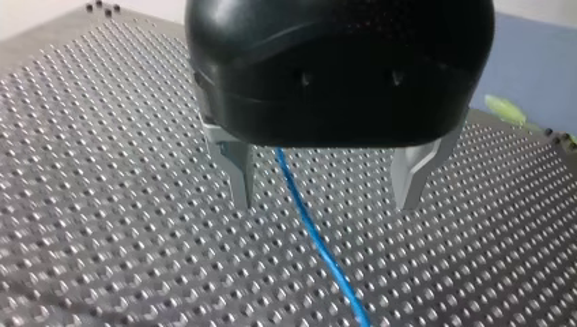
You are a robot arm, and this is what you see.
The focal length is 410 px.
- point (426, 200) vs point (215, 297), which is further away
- point (426, 200)
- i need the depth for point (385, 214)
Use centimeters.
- 41.9 cm
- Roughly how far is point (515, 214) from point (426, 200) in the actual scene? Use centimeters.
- 11.0 cm
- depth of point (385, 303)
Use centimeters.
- 32.5 cm
